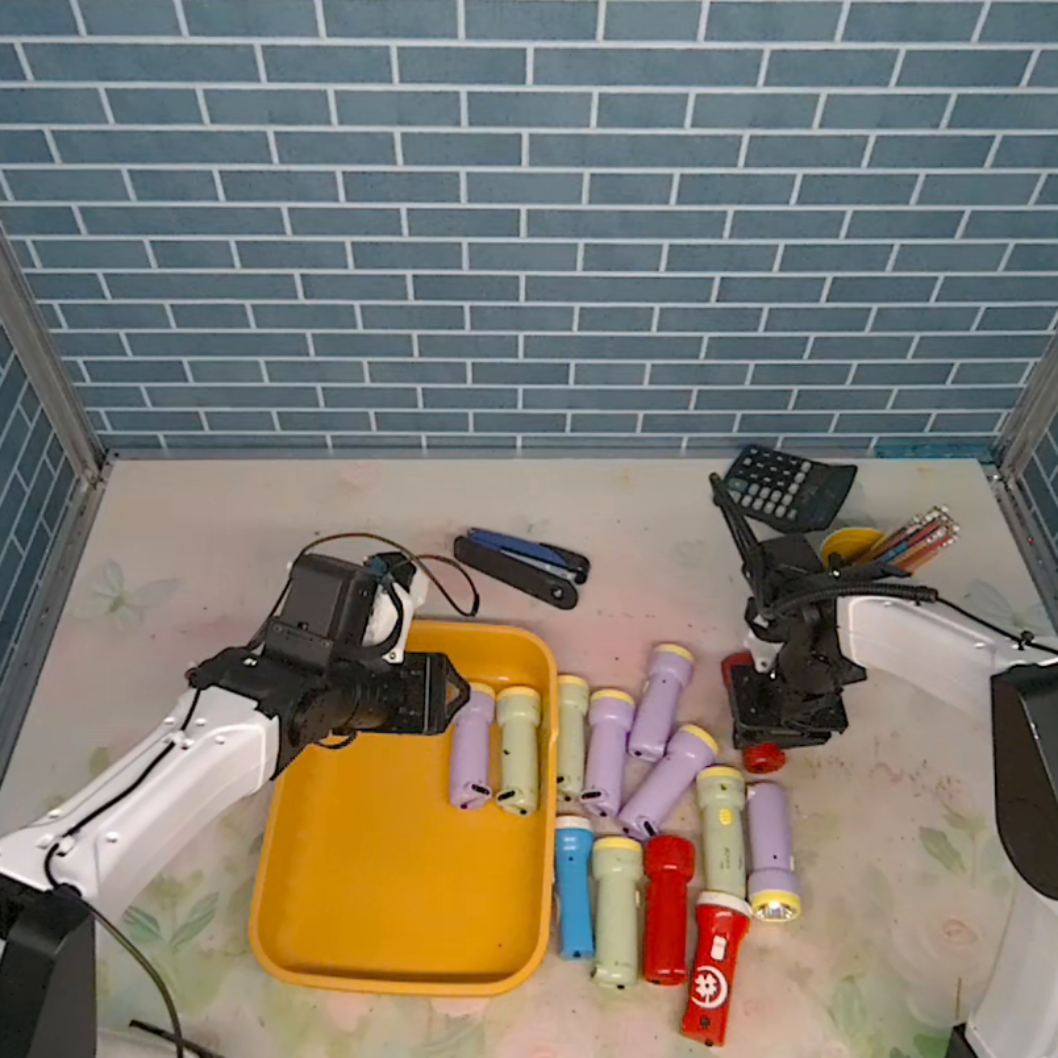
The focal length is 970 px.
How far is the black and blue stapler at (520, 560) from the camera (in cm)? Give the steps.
Physical size ≈ 15.4 cm
Endpoints: (461, 531), (580, 588)
Size in pixels = √((580 - 461)² + (588 - 531)²) = 132 px
Depth = focal length · physical size / size in pixels = 970 · 15.4 / 132 = 113.2 cm
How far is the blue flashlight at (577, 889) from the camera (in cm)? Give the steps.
Physical size ≈ 12.1 cm
Endpoints: (577, 817), (577, 961)
Size in pixels = 961 - 817 = 144 px
Depth = focal length · physical size / size in pixels = 970 · 12.1 / 144 = 81.5 cm
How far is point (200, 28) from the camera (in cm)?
88.2
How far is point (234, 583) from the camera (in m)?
1.120
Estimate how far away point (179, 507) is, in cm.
119.9
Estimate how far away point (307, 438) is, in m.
1.279
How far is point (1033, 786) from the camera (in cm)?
52.6
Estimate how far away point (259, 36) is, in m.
0.887
